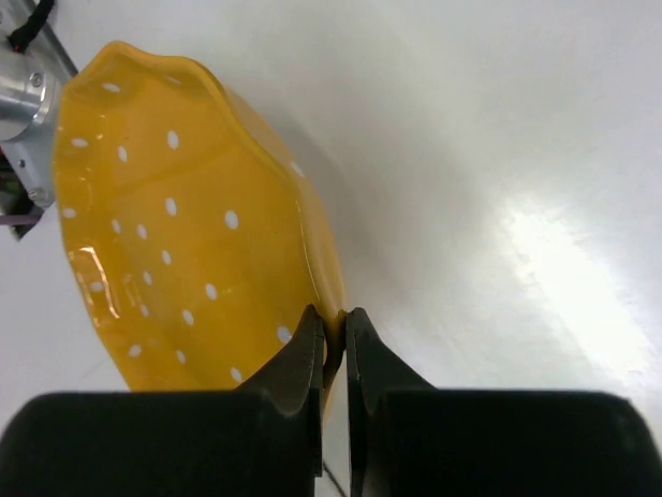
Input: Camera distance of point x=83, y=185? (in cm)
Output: 21.8 centimetres
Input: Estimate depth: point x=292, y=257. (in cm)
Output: 14.3 centimetres
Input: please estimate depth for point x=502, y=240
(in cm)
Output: 24.1 centimetres
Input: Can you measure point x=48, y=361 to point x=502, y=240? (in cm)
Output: 37.0 centimetres
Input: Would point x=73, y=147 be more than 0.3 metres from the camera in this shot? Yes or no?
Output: No
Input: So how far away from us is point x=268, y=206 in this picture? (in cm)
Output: 14.4 centimetres
